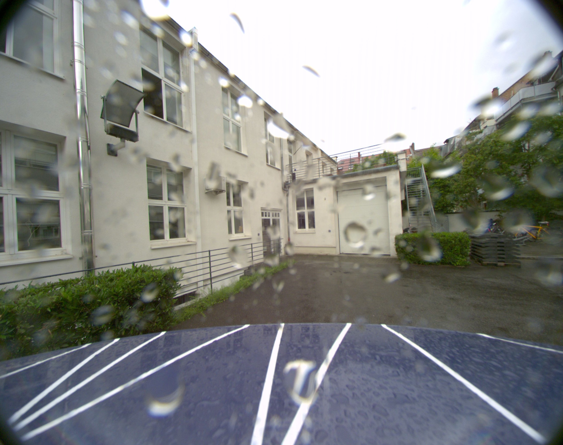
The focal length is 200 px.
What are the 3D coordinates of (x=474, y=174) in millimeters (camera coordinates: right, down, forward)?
(11904, -3135, 12279)

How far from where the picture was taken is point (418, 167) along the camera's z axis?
16.9 meters

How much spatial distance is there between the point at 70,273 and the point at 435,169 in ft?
73.6

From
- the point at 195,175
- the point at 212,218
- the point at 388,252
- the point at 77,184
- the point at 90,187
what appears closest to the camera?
the point at 77,184

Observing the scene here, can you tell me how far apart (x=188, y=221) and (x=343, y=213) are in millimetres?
7515

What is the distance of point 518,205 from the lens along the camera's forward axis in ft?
40.0

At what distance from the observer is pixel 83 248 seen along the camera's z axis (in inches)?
156

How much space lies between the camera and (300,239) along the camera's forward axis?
11.0 metres

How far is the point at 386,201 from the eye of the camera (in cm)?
937

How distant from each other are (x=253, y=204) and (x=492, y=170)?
1451cm

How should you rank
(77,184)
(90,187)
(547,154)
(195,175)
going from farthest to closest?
(547,154) → (195,175) → (90,187) → (77,184)

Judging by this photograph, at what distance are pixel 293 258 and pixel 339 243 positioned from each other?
8.54ft

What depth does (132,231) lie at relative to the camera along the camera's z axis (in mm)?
4898

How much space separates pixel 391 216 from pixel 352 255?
2793mm

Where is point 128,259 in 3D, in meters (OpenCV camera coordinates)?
(-3.74, 0.84, 4.81)

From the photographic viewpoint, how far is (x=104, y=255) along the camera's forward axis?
442cm

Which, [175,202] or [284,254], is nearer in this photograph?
[175,202]

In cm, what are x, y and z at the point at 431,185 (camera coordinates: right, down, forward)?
(1313, -349, 1739)

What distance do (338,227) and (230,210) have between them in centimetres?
567

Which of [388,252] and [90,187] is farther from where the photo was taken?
[388,252]

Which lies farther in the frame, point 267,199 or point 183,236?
point 267,199

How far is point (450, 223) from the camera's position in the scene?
1642 cm

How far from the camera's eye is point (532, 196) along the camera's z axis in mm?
11207
